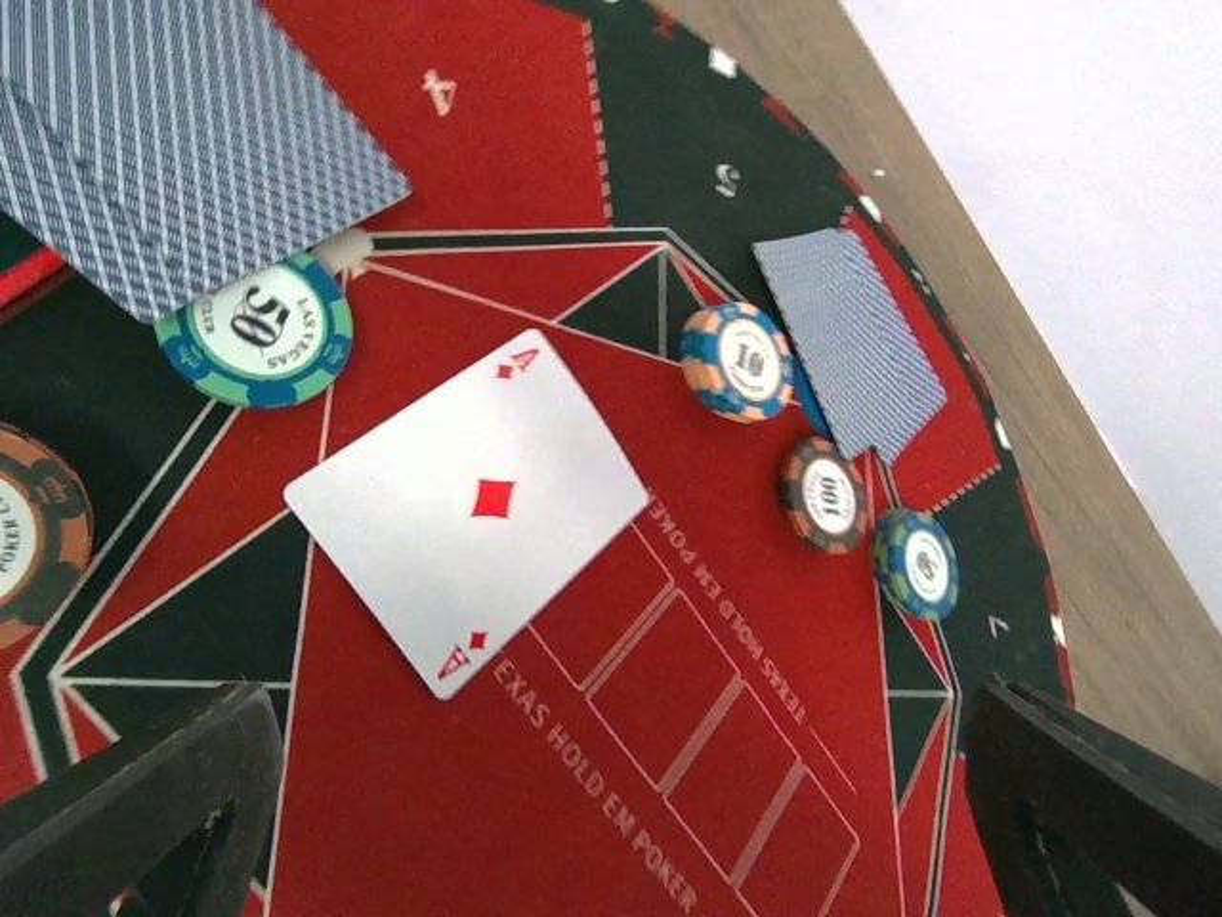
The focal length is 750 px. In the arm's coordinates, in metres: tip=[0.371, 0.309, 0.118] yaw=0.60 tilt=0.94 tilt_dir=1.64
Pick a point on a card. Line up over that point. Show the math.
Card: at (461, 514)
Where the gripper would land: (387, 719)
Error right in the image ≈ 0.013 m
Error up in the image ≈ 0.049 m
Image right, in the arm's axes = (cos(yaw), sin(yaw)) = (cos(0.60), sin(0.60)) = (0.825, 0.565)
Image up, in the arm's axes = (-sin(yaw), cos(yaw)) = (-0.565, 0.825)
Move = error right × image right + error up × image up = 0.013 × (0.825, 0.565) + 0.049 × (-0.565, 0.825) = (-0.017, 0.048) m
New position = tip + move = (0.371, 0.309) + (-0.017, 0.048) = (0.354, 0.357) m
Length of the move = √((-0.017)² + 0.048²) = 0.051 m
Lined up before the move (within 0.02 m)? 0.051 ≥ 0.02, so no
